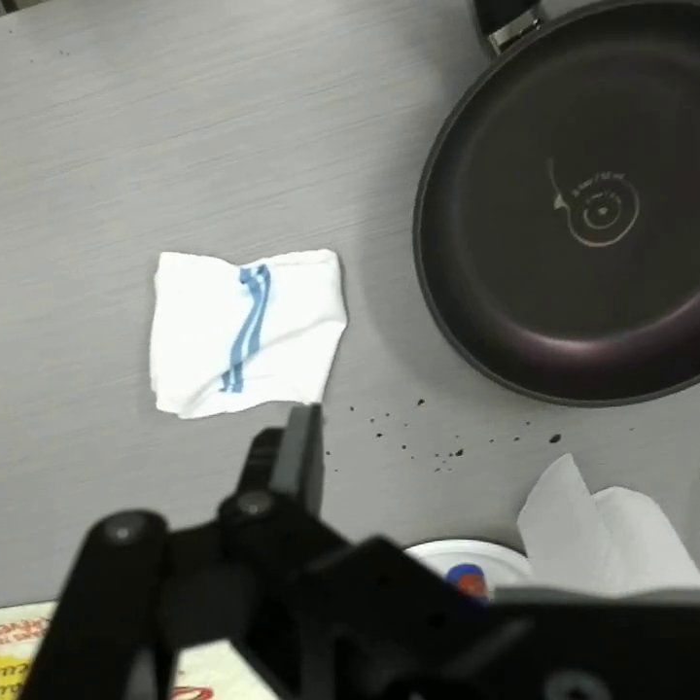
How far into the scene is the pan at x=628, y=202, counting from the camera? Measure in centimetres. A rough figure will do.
56
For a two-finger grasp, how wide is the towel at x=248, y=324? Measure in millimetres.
166
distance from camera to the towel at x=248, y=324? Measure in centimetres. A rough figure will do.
61
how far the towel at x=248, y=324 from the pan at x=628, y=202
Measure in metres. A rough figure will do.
0.33
